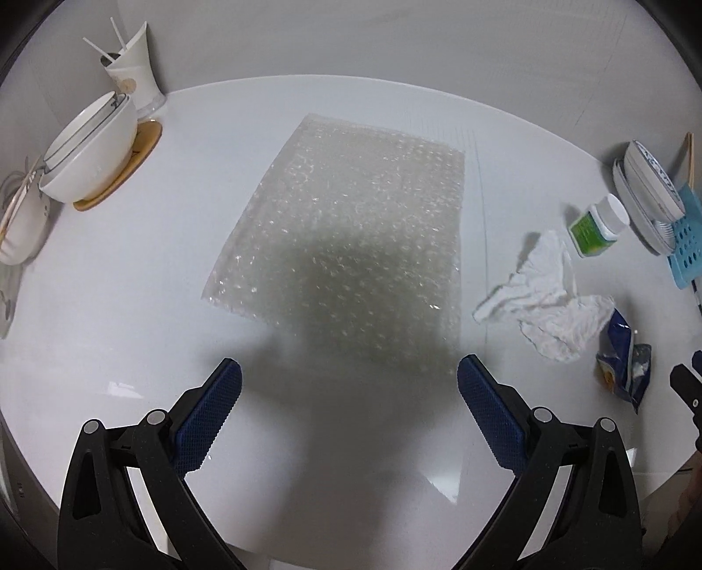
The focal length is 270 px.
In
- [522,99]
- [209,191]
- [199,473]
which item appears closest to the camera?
[199,473]

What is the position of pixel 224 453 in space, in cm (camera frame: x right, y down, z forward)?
(-8.1, 10.6, 13.7)

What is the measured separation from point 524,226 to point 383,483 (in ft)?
0.79

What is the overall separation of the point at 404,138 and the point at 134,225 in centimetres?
30.4

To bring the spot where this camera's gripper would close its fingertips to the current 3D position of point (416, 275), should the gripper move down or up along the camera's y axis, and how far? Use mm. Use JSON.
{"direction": "up", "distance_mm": 45}

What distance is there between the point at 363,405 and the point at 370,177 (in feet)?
0.61

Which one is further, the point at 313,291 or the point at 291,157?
the point at 291,157

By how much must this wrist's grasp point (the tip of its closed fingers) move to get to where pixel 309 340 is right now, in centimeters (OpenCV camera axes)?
(-2.5, -0.2, 3.9)

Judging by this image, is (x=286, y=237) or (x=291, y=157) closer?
(x=286, y=237)

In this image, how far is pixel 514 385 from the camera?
15.5 cm

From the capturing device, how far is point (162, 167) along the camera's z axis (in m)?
0.25

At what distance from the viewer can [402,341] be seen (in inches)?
6.66

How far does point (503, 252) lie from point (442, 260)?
0.06m

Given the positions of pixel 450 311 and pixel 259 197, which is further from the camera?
pixel 259 197

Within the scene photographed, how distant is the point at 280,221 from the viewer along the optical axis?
8.15 inches

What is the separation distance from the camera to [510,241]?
0.665 ft

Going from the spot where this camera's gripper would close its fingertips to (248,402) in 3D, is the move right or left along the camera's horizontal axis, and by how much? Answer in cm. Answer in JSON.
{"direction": "left", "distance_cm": 6.3}

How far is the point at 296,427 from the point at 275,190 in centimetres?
18.9

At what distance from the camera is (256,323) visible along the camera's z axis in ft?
0.57

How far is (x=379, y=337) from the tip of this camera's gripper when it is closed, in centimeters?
4.4

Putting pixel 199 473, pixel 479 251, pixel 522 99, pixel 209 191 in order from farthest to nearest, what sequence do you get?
pixel 522 99, pixel 209 191, pixel 479 251, pixel 199 473

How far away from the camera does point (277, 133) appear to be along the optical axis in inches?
10.23

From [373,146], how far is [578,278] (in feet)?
0.80

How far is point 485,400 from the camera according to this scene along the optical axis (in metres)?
0.08

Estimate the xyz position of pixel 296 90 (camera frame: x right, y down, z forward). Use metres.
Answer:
(-0.076, -0.286, 0.308)

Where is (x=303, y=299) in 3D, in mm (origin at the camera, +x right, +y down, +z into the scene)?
(-31, 7, 181)

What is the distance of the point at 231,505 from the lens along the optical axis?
0.399ft
